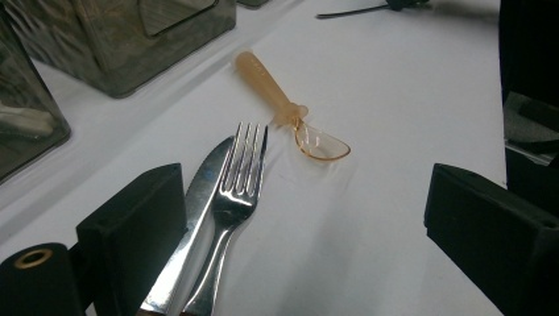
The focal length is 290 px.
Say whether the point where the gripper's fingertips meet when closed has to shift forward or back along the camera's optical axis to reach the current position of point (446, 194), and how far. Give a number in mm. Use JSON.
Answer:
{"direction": "back", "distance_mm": 28}

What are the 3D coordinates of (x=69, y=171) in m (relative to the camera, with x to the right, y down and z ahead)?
(-0.117, 0.008, 0.158)

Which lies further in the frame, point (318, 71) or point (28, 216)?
point (318, 71)

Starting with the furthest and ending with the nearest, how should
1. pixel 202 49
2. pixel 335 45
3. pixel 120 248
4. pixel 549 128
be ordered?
pixel 549 128 → pixel 335 45 → pixel 202 49 → pixel 120 248

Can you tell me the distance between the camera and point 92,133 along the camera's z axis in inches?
6.99

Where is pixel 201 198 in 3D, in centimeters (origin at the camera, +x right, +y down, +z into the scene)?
(-4.2, 2.2, 15.5)

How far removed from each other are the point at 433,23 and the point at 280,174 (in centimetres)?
31.4

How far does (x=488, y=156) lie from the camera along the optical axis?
0.672 feet

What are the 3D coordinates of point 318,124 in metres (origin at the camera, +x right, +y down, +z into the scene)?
(0.029, -0.024, 0.206)

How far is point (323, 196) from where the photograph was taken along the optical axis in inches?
6.54

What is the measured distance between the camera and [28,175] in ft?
0.505

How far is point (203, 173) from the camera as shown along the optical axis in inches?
6.52

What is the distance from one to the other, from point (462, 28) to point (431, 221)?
36.3cm

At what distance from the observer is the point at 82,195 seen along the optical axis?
5.90 inches

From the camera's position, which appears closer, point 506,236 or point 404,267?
point 506,236

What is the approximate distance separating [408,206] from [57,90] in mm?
246

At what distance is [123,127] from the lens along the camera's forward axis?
7.25 inches

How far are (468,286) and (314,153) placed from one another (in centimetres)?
10.8

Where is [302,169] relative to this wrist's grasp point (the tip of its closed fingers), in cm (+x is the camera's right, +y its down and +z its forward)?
(0.4, 0.1, 6.5)

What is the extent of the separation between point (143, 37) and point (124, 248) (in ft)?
0.570

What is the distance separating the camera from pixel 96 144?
17.3 centimetres

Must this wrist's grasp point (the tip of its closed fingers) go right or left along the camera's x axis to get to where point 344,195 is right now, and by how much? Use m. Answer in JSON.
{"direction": "right", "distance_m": 0.029}

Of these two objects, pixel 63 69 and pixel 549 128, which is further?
pixel 549 128

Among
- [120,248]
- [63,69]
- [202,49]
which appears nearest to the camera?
[120,248]

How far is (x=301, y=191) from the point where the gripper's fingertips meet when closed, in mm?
56

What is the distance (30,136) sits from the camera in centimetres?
15.3

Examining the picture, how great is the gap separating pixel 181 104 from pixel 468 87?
10.02 inches
